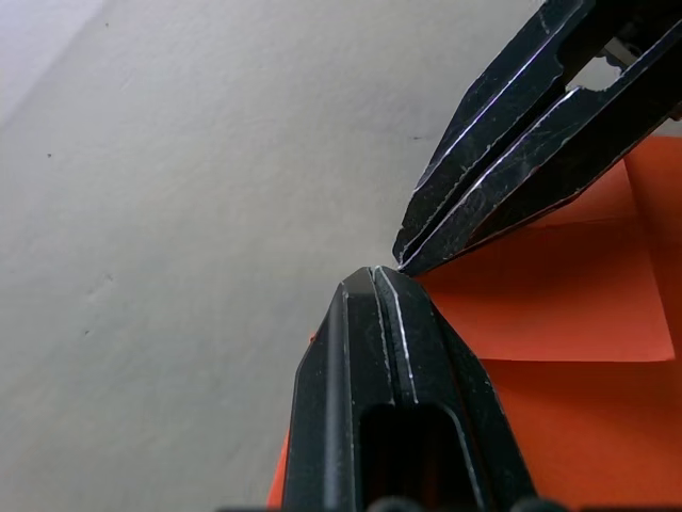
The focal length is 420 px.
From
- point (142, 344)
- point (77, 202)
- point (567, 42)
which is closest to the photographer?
point (567, 42)

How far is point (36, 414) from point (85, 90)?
0.107m

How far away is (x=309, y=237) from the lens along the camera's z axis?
112mm

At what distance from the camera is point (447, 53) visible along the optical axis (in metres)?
0.138

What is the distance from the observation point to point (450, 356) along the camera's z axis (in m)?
0.066

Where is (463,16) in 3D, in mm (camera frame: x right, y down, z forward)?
(42, -82, 145)

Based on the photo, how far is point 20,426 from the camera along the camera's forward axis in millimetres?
95

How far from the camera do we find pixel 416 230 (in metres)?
0.101

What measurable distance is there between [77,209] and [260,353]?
0.072 metres

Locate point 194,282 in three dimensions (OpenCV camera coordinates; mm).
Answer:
(-38, 7, 108)

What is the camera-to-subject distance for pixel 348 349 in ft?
0.210

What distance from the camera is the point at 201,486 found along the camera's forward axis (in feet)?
0.285

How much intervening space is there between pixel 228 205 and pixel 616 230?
100 mm

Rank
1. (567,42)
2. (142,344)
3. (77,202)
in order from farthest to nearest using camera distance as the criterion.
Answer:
(77,202), (142,344), (567,42)

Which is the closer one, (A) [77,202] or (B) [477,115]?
(B) [477,115]

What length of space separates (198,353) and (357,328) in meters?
0.050

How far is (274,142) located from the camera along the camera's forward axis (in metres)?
0.127

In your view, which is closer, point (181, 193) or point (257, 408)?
point (257, 408)

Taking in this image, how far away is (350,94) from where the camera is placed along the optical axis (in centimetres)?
13.3

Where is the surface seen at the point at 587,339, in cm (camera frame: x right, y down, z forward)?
(5.3, 1.9, 9.0)

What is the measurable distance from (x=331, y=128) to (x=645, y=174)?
0.086 meters

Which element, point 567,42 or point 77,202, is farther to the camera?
point 77,202

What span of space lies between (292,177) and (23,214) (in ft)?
0.266
